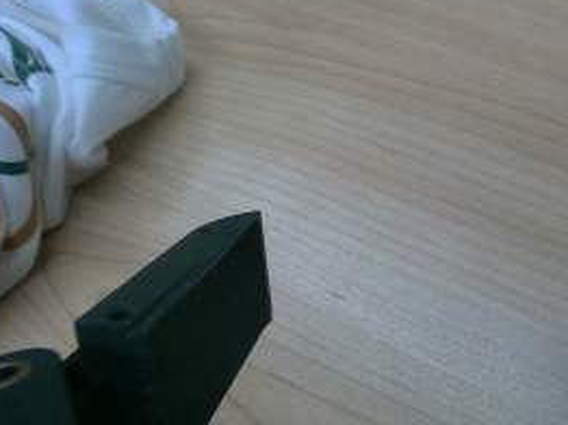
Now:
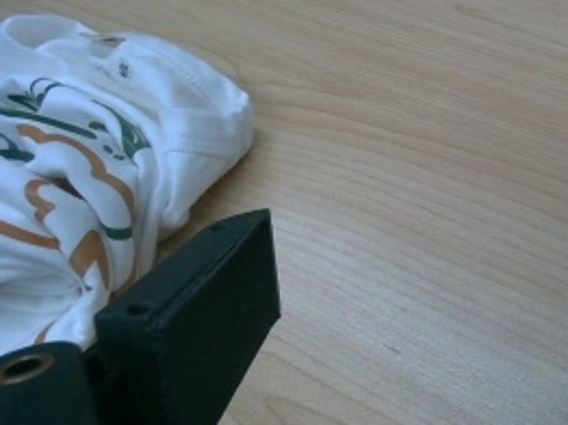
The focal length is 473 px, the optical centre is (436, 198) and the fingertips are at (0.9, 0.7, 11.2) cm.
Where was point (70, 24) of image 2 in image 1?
out of view
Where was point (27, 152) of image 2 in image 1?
out of view
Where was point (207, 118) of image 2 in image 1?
[121, 41]
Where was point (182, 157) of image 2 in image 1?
[90, 83]
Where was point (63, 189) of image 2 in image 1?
out of view
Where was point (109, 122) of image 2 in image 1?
out of view
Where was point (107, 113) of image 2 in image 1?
out of view
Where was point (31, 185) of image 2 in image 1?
out of view
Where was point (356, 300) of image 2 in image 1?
[296, 242]
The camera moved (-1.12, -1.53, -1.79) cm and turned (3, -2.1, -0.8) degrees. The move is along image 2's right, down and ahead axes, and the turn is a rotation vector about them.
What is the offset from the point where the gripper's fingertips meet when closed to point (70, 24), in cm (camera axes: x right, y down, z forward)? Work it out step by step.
In image 1: out of view, so can't triangulate
Estimated depth ≈ 23.5 cm
Right of the camera ≈ -18.4 cm
Down from the camera ≈ -8.8 cm
From the fingertips = (right, down, depth) - fingertips = (-18.4, -8.8, 23.5) - (0.9, 0.7, 11.2) = (-19.3, -9.5, 12.3) cm
Is that point where the fingertips would close? no
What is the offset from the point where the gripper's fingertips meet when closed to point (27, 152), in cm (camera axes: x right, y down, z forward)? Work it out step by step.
In image 1: out of view, so can't triangulate
Estimated depth ≈ 15.9 cm
Right of the camera ≈ -13.9 cm
Down from the camera ≈ -1.6 cm
From the fingertips = (right, down, depth) - fingertips = (-13.9, -1.6, 15.9) - (0.9, 0.7, 11.2) = (-14.8, -2.3, 4.7) cm
Is that point where the fingertips would close? no
